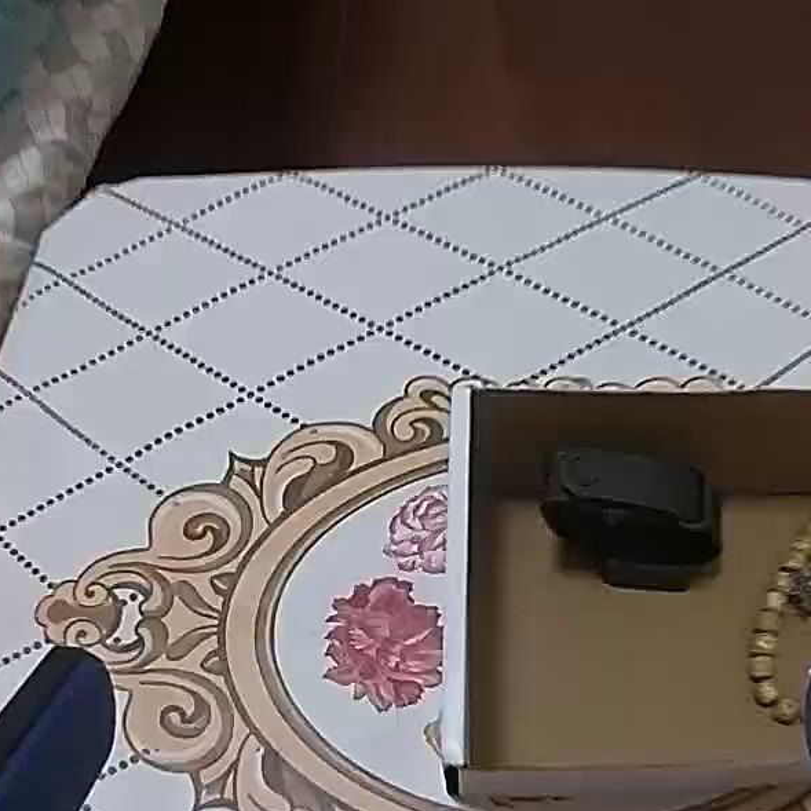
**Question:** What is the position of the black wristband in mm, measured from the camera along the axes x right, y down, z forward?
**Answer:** (59, 34, 267)

